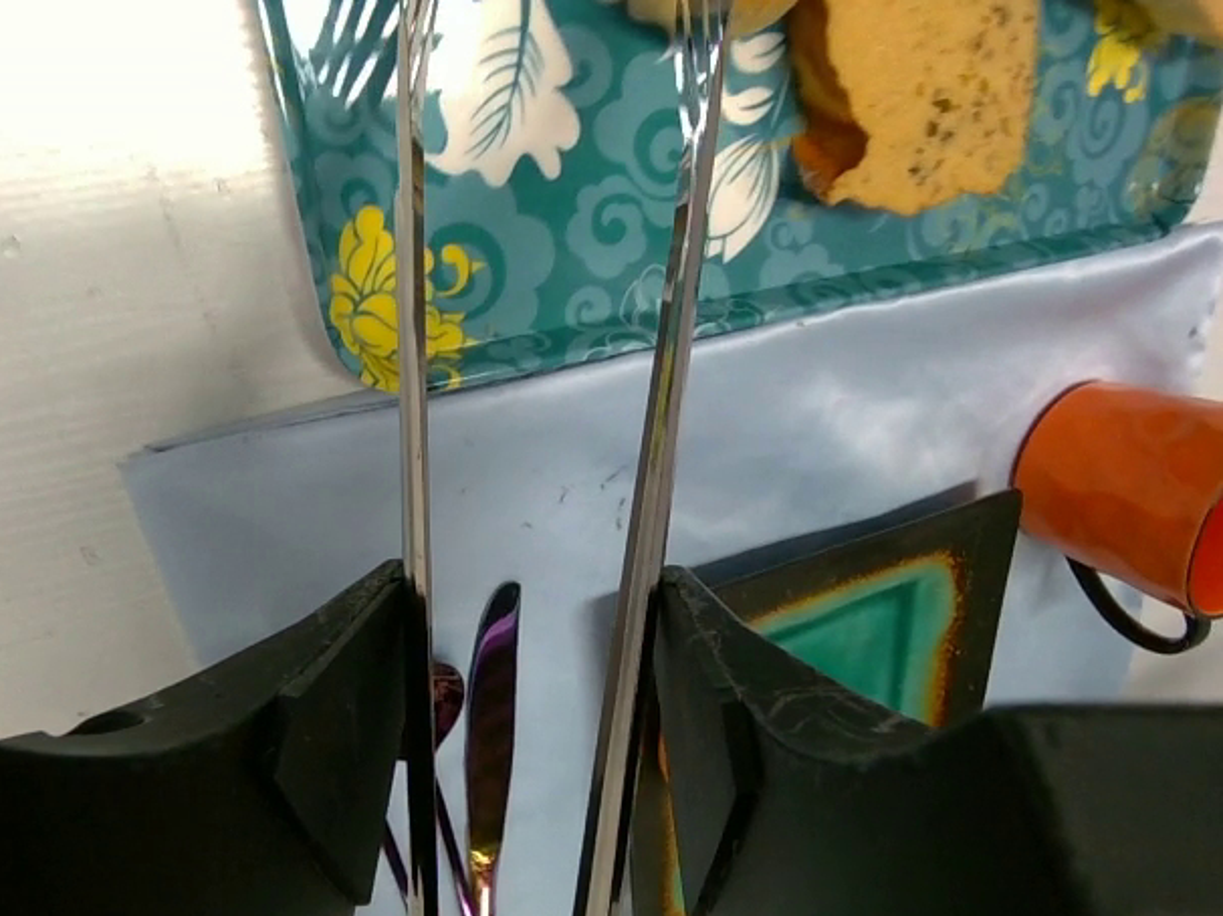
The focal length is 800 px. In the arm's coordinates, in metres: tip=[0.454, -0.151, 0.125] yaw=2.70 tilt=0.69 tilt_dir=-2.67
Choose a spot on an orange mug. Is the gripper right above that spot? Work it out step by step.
Orange mug: at (1117, 473)
Where the gripper would land: (396, 443)
Error right in the picture ≈ 0.298 m
Error up in the picture ≈ -0.044 m
Picture right, in the arm's axes = (cos(yaw), sin(yaw)) = (cos(2.70), sin(2.70)) = (-0.904, 0.427)
Picture up, in the arm's axes = (-sin(yaw), cos(yaw)) = (-0.427, -0.904)
Move = error right × picture right + error up × picture up = 0.298 × (-0.904, 0.427) + (-0.044) × (-0.427, -0.904) = (-0.251, 0.167) m
Goal = tip + move = (0.454, -0.151) + (-0.251, 0.167) = (0.203, 0.016) m
Length of the move = √((-0.251)² + 0.167²) = 0.301 m
Lined up (within 0.02 m)? 0.301 ≥ 0.02, so no
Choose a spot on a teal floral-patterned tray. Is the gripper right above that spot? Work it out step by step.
Teal floral-patterned tray: at (551, 130)
Where the gripper would land: (396, 443)
Error right in the picture ≈ 0.052 m
Error up in the picture ≈ 0.086 m
Picture right, in the arm's axes = (cos(yaw), sin(yaw)) = (cos(2.70), sin(2.70)) = (-0.904, 0.427)
Picture up, in the arm's axes = (-sin(yaw), cos(yaw)) = (-0.427, -0.904)
Move = error right × picture right + error up × picture up = 0.052 × (-0.904, 0.427) + 0.086 × (-0.427, -0.904) = (-0.084, -0.056) m
Goal = tip + move = (0.454, -0.151) + (-0.084, -0.056) = (0.370, -0.207) m
Length of the move = √((-0.084)² + (-0.056)²) = 0.101 m
Lined up (within 0.02 m)? 0.101 ≥ 0.02, so no
